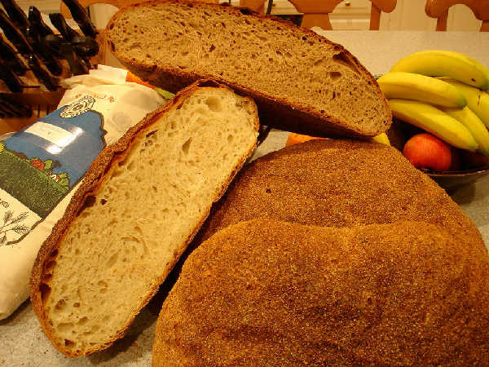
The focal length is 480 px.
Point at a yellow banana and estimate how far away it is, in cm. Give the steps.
Location: (420, 89)
Edges: (377, 79), (466, 99)
Apparent span = sqrt((466 - 377)^2 + (99 - 79)^2) = 91 px
True span ≈ 12.8 cm
Depth = focal length * true span / apparent span = 480 * 12.8 / 91 = 67.5 cm
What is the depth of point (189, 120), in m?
0.552
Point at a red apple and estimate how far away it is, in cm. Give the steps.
Location: (428, 152)
Edges: (405, 143), (451, 161)
Apparent span = sqrt((451 - 405)^2 + (161 - 143)^2) = 49 px
True span ≈ 6.9 cm
Depth = focal length * true span / apparent span = 480 * 6.9 / 49 = 67.6 cm
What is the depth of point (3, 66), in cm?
81.7
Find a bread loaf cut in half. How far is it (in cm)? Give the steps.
Location: (338, 191)
Edges: (231, 186), (455, 203)
Apparent span = sqrt((455 - 231)^2 + (203 - 186)^2) = 225 px
True span ≈ 26.1 cm
Depth = focal length * true span / apparent span = 480 * 26.1 / 225 = 55.7 cm
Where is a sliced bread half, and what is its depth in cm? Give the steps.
Location: (138, 216)
Edges: (48, 336), (231, 91)
Apparent span = sqrt((231 - 48)^2 + (336 - 91)^2) = 306 px
True span ≈ 33.6 cm
Depth = focal length * true span / apparent span = 480 * 33.6 / 306 = 52.7 cm
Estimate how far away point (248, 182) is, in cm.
57.6
